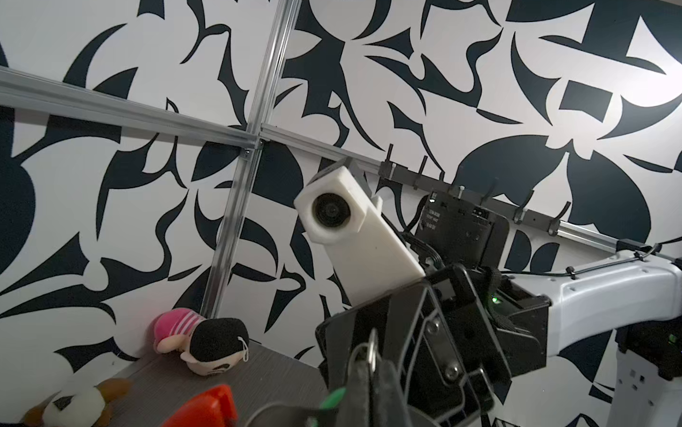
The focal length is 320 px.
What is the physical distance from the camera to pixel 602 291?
0.283m

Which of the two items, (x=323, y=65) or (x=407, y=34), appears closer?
(x=407, y=34)

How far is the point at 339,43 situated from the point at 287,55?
127mm

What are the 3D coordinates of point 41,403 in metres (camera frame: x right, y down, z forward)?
(-0.408, 0.243, 0.494)

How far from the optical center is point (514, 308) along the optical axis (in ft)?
0.869

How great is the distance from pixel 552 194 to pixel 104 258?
2.768ft

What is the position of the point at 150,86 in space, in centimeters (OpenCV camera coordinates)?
(-27.5, -17.4, 48.7)

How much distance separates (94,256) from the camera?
1.663ft

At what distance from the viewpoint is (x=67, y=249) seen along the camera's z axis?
18.26 inches

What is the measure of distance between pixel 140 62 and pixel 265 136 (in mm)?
328

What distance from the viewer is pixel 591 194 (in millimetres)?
652

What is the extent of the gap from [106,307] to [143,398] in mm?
149

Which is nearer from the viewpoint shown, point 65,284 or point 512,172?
point 65,284

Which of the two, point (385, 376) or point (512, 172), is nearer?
point (385, 376)

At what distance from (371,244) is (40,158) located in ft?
1.385

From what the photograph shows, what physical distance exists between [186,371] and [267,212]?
13.61 inches

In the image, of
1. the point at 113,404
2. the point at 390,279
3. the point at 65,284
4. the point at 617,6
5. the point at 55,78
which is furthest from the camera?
the point at 617,6

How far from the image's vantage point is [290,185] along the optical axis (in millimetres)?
792

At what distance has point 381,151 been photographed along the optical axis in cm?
73.8

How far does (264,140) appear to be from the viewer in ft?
2.600

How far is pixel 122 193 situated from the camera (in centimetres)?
51.3

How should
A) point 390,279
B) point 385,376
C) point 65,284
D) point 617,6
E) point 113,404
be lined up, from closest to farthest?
point 385,376
point 390,279
point 65,284
point 113,404
point 617,6

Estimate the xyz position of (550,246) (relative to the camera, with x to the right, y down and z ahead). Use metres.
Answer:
(0.472, 0.069, 0.681)
